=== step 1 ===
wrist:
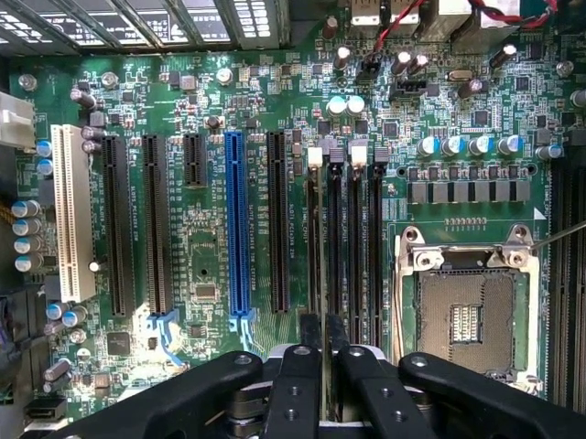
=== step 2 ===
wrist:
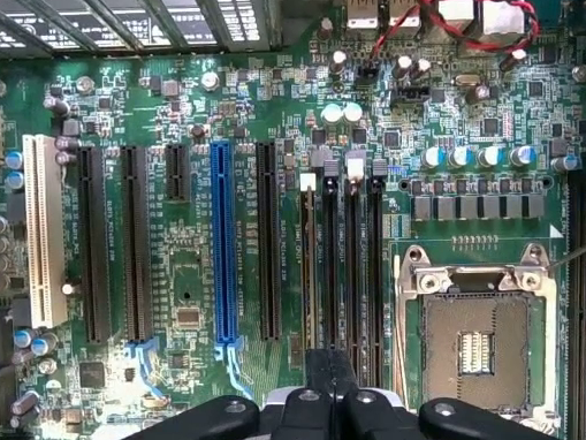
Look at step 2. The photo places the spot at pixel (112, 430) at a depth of 21.2 centimetres.
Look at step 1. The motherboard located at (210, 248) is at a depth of 18.5 centimetres.
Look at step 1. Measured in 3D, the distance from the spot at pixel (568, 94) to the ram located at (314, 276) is 15.7 centimetres.
